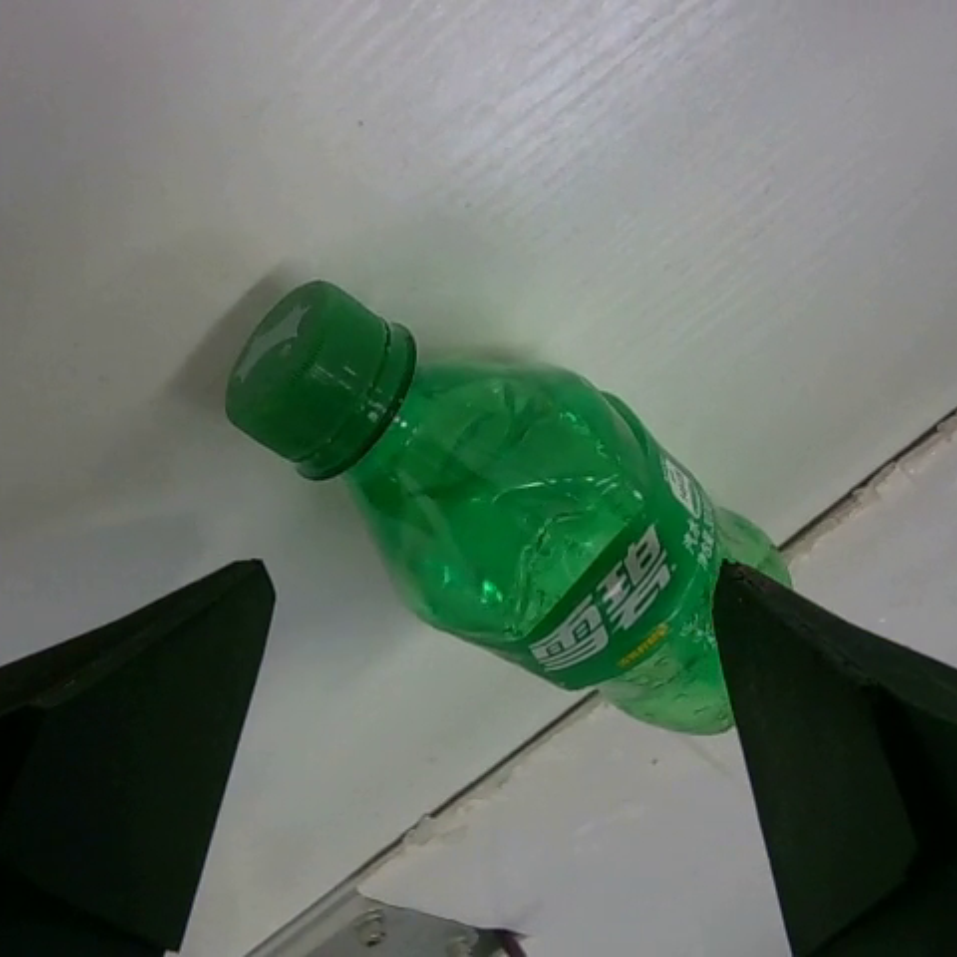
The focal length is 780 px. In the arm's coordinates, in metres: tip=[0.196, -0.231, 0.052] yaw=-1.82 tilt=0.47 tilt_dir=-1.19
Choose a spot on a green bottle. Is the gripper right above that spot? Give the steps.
Green bottle: pixel (541, 533)
Spot straight below the gripper: (484, 576)
Offset right in the image ≈ 0.012 m
Offset up in the image ≈ 0.007 m
Image right, in the arm's axes = (cos(yaw), sin(yaw)) = (cos(-1.82), sin(-1.82)) = (-0.247, -0.969)
Image up, in the arm's axes = (-sin(yaw), cos(yaw)) = (0.969, -0.247)
Move = offset right × image right + offset up × image up = 0.012 × (-0.247, -0.969) + 0.007 × (0.969, -0.247) = (0.004, -0.013) m
New position = tip + move = (0.196, -0.231) + (0.004, -0.013) = (0.200, -0.244) m
Length of the move = √(0.004² + (-0.013)²) = 0.014 m
Lined up (within 0.02 m)? 0.014 < 0.02, so yes
